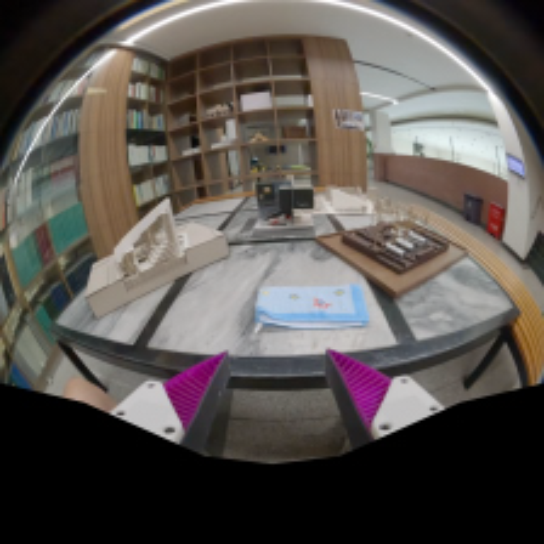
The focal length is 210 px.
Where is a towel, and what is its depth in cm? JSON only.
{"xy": [314, 307], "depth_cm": 46.7}
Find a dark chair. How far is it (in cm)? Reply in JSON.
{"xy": [285, 195], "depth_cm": 91.2}
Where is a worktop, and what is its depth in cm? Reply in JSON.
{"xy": [207, 304], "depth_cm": 53.3}
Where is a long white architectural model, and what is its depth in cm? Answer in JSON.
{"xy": [151, 251], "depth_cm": 65.6}
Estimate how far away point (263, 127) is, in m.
3.25
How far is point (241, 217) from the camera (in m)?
1.27
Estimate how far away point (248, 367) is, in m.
0.36
